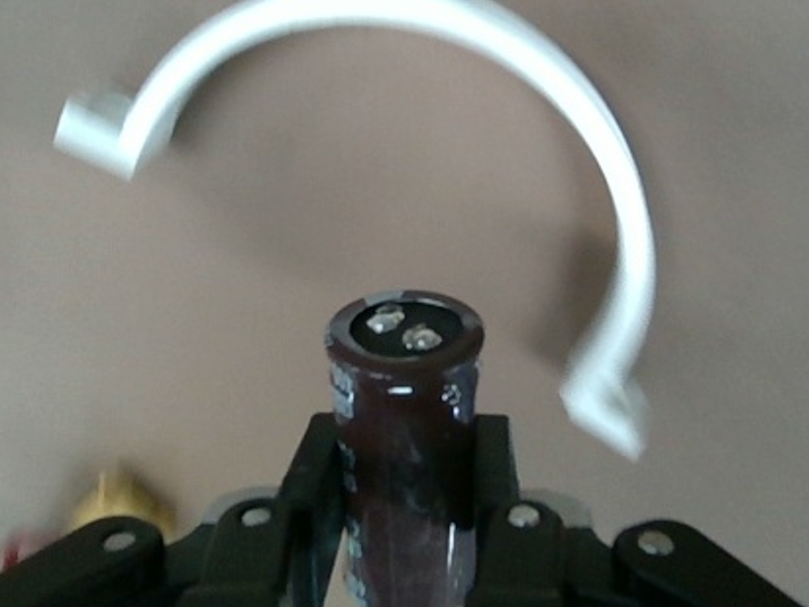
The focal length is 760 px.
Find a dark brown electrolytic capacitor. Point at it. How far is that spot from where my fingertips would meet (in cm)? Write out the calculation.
Where the fingertips would meet: pixel (408, 484), depth ≈ 16.4 cm
Dark brown electrolytic capacitor: pixel (405, 476), depth ≈ 14.1 cm
Forward = object depth − fingertip depth = 14.1 − 16.4 = -2.3 cm
Right of the fingertips ≈ 0.1 cm
Down from the fingertips ≈ -1.0 cm
Total distance = √(forward² + right² + down²) = √((-2.3)² + 0.1² + (-1.0)²) = 2.5 cm
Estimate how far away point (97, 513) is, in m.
0.29
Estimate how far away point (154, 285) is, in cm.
26.6
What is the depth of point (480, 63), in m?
0.22
